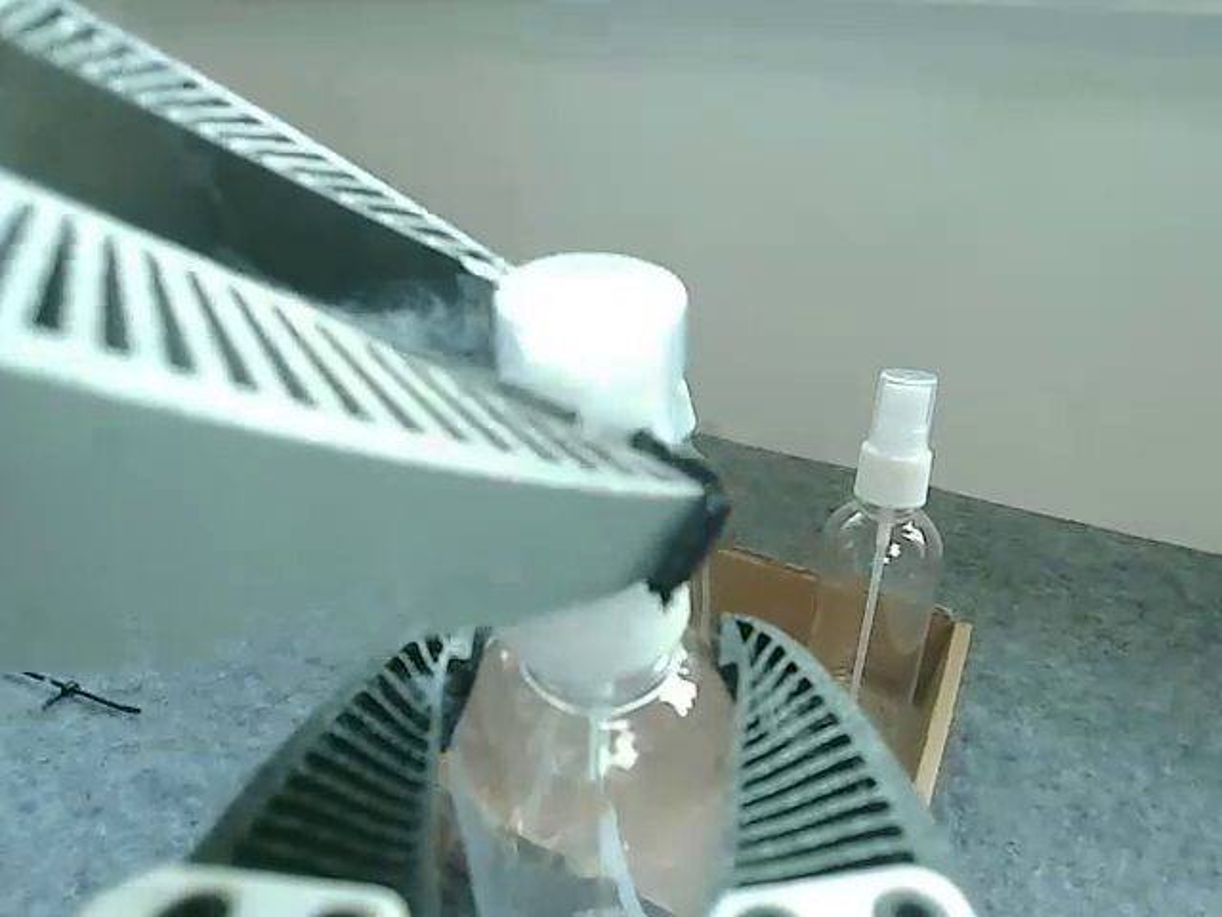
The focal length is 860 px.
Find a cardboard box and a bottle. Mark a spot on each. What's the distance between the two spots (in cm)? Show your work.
Cardboard box: at (749, 583), depth ≈ 36.2 cm
Bottle: at (881, 553), depth ≈ 28.8 cm
Difference across the image ≈ 4.0 cm
Depth difference = 36.2 - 28.8 = 7.4 cm
Total distance = sqrt(difference across the image^2 + depth difference^2) = sqrt(4.0^2 + 7.4^2) = 8.4 cm
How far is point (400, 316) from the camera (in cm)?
9.7
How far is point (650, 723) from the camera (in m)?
0.108
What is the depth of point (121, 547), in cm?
5.3
